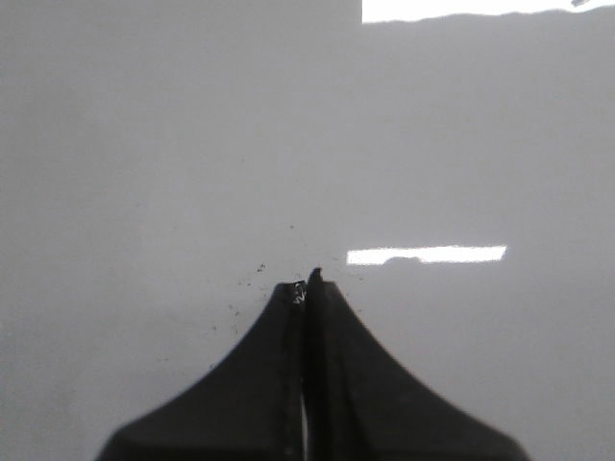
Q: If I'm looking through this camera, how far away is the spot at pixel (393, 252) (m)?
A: Somewhere near 0.377 m.
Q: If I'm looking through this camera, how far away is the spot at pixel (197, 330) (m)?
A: Somewhere near 0.372 m.
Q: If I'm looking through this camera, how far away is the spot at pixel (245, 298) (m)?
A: Somewhere near 0.375 m.
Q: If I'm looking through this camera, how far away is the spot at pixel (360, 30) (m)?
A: Somewhere near 0.404 m.
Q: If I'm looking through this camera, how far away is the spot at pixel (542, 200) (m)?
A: Somewhere near 0.378 m.
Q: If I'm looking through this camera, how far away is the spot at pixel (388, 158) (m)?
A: Somewhere near 0.388 m.
